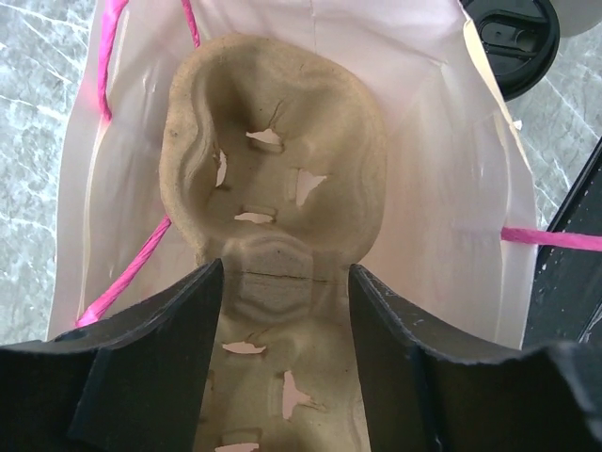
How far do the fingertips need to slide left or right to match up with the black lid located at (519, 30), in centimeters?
right: 15.8 centimeters
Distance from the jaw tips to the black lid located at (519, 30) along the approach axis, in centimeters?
19.1 centimeters
